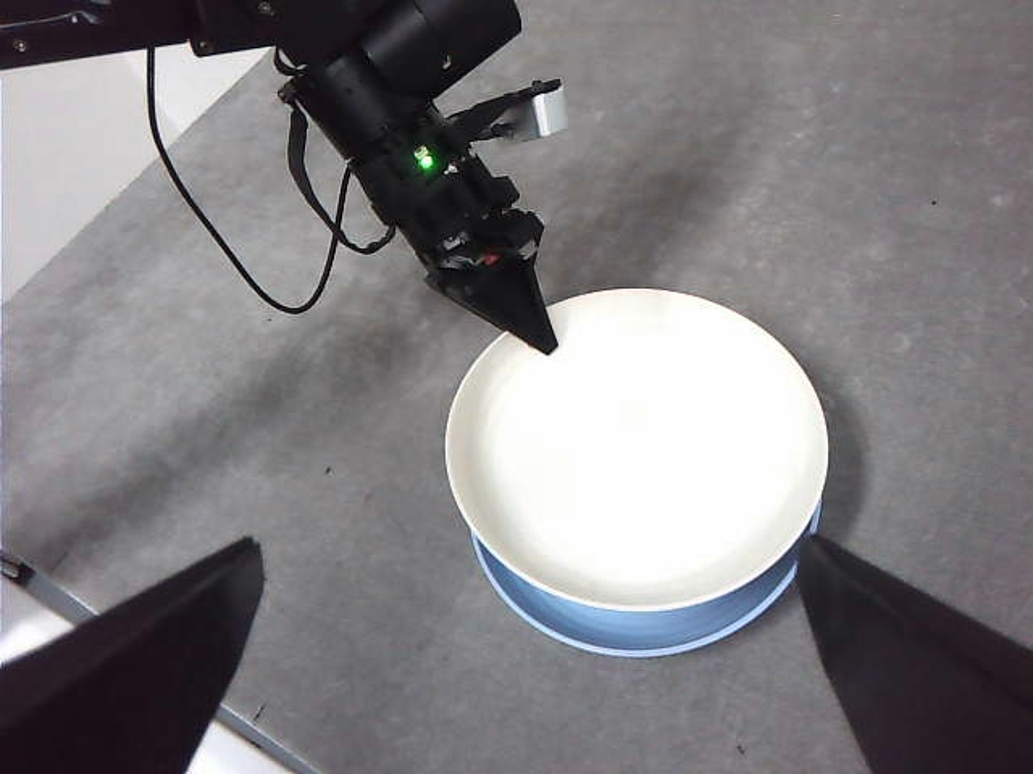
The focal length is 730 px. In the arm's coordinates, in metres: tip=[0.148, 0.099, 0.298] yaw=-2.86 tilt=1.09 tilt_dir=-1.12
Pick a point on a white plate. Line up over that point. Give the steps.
White plate: at (639, 466)
Spot straight below the gripper: below the picture
Offset right in the picture ≈ -0.011 m
Offset up in the picture ≈ 0.175 m
Picture right, in the arm's axes = (cos(yaw), sin(yaw)) = (cos(-2.86), sin(-2.86)) = (-0.961, -0.278)
Picture up, in the arm's axes = (-sin(yaw), cos(yaw)) = (0.278, -0.961)
Move = offset right · picture right + offset up · picture up = -0.011 · (-0.961, -0.278) + 0.175 · (0.278, -0.961) = (0.059, -0.165) m
Target = tip + move = (0.148, 0.099) + (0.059, -0.165) = (0.207, -0.066) m
Length of the move = √(0.059² + (-0.165)²) = 0.175 m
Already lined up (within 0.02 m)? 0.175 ≥ 0.02, so no
